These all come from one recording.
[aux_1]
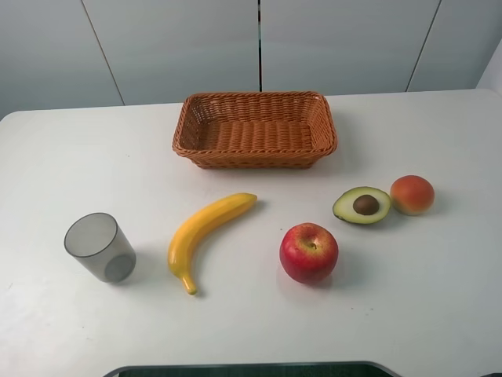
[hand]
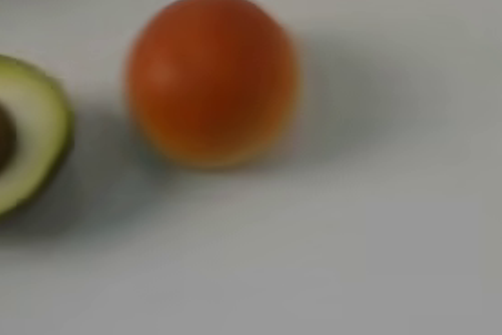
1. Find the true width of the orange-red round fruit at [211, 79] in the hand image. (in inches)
2.6
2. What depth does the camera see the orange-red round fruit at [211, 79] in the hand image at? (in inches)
15.3
